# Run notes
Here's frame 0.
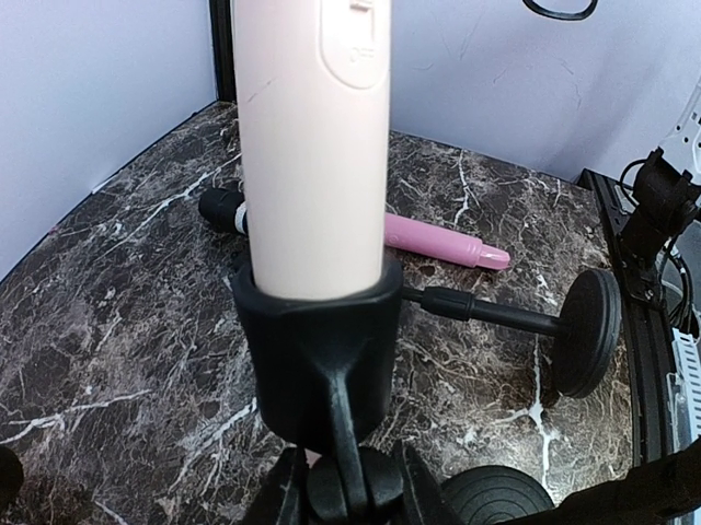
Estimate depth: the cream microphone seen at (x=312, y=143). Around 6.8 cm.
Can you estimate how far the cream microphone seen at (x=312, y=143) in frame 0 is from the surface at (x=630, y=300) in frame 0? Around 46.1 cm.
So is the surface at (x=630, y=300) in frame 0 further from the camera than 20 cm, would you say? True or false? True.
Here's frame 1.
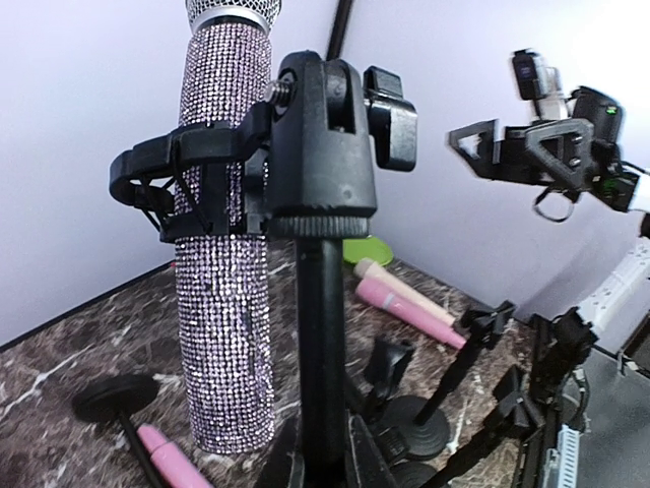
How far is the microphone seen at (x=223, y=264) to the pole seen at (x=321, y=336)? Around 6.6 cm.
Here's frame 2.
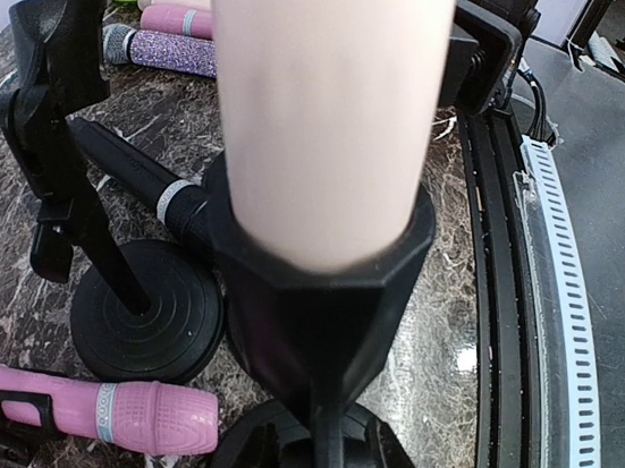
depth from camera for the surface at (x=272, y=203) Around 5.3 cm.
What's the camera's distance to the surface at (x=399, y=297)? Around 6.1 cm.
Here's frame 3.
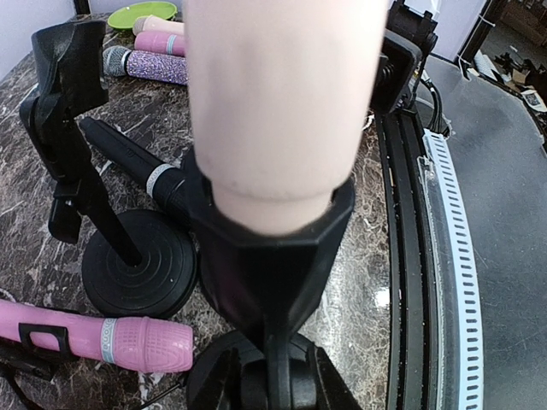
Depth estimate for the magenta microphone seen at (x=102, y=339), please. Around 17.5 cm.
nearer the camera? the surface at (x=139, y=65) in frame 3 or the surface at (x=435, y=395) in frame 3 The surface at (x=435, y=395) in frame 3.
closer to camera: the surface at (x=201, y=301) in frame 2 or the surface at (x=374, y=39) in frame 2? The surface at (x=374, y=39) in frame 2.
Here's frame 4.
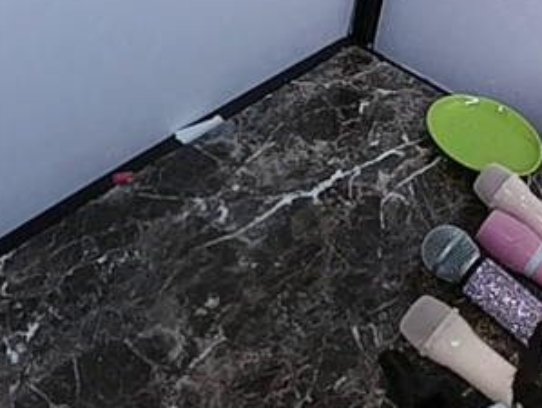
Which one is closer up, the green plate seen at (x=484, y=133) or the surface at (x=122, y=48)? The surface at (x=122, y=48).
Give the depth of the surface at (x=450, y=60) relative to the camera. Around 85.8 cm.
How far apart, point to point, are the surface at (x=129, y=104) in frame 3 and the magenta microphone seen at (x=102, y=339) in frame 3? Around 30.9 cm.
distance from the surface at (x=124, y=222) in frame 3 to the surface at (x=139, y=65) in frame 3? Around 24.6 cm.
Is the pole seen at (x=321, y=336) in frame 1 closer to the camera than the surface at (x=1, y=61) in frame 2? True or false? True.
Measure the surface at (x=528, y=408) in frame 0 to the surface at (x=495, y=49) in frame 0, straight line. Around 52.8 cm.
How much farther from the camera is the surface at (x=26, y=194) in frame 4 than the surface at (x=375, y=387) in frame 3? 35.6 cm.
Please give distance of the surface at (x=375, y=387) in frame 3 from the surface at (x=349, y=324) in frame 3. Around 6.7 cm.
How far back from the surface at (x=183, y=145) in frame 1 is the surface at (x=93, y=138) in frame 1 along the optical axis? Around 32.1 cm.
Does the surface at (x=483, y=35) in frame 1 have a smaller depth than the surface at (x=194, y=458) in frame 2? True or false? False.
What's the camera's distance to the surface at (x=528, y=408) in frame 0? Around 27.7 cm.
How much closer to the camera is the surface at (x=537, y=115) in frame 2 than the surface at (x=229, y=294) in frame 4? 10.9 cm.
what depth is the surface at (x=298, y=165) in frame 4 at Around 67.2 cm.
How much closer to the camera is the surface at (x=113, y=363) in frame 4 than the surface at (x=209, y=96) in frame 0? 20.3 cm.
